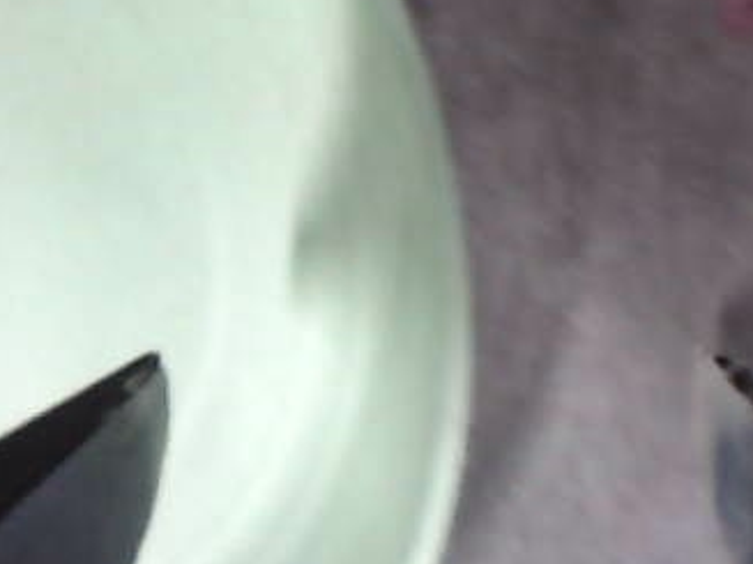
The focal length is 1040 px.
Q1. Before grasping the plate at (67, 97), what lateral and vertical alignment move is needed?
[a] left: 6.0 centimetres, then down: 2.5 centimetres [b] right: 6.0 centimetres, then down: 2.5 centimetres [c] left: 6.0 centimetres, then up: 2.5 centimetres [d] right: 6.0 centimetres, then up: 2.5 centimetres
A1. [c]

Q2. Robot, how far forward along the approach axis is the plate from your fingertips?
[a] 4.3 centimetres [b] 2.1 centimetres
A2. [a]

